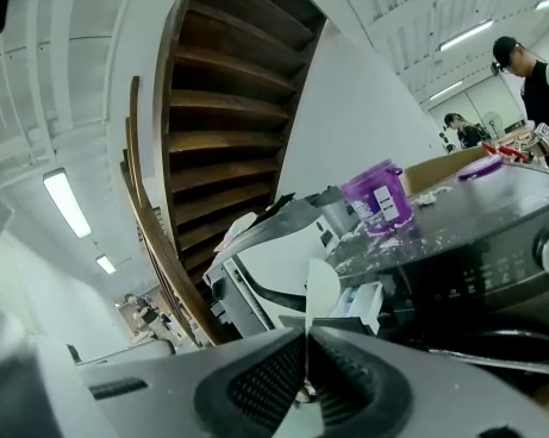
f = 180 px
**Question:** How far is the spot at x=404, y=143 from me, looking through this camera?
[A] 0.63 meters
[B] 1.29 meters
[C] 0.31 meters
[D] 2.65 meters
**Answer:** B

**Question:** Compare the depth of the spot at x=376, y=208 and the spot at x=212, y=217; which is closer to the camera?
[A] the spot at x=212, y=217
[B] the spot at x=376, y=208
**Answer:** B

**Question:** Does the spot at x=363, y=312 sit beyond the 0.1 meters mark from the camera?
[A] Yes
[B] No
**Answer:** A

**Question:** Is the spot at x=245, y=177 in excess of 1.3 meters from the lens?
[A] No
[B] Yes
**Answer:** B

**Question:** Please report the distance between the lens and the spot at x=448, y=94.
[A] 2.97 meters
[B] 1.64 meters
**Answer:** A

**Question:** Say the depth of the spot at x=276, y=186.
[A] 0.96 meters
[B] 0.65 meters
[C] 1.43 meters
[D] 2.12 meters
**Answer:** D

